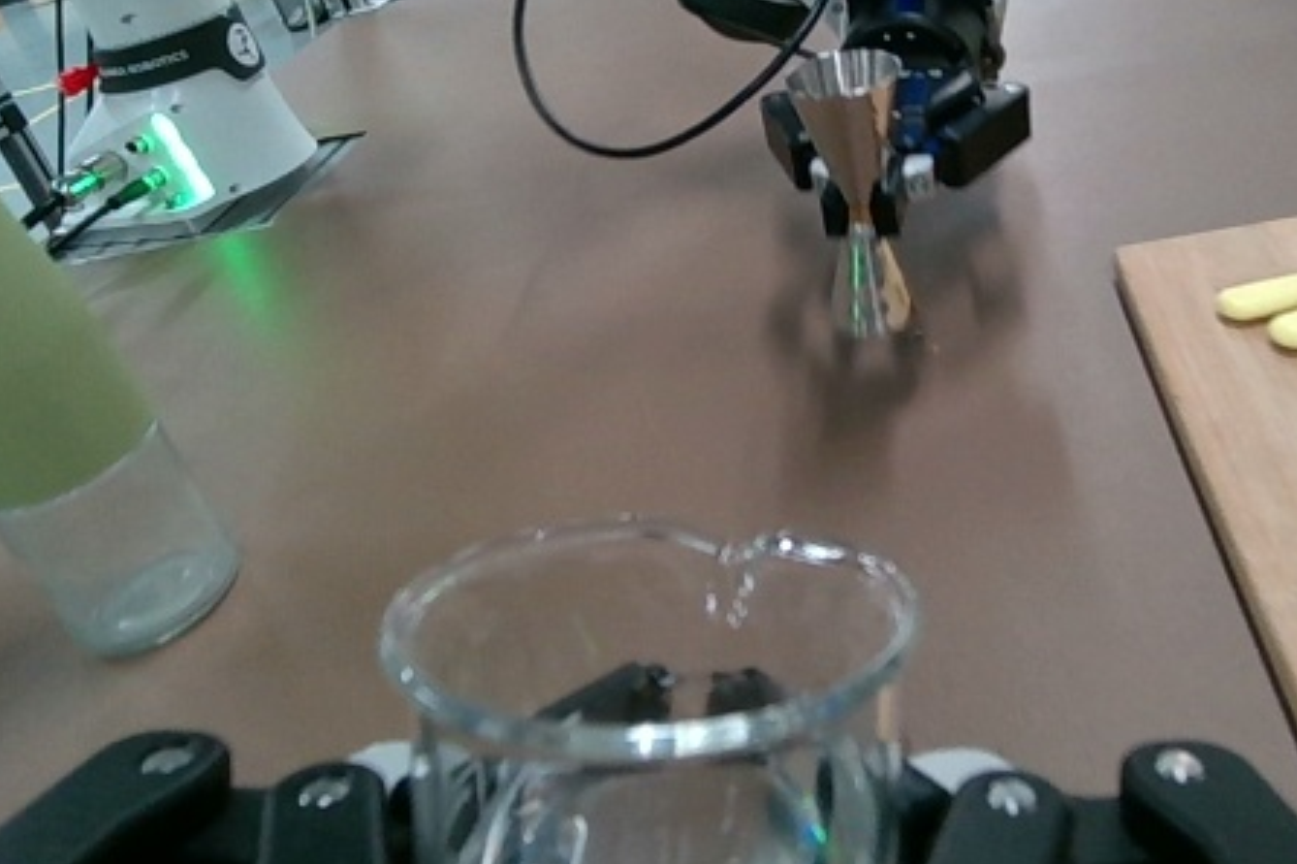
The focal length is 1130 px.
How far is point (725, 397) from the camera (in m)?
0.543
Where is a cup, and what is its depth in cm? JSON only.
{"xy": [658, 734], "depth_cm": 12.4}
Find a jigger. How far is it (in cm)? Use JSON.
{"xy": [838, 88], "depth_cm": 43.3}
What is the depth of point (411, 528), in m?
0.508
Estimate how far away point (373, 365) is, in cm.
65.3
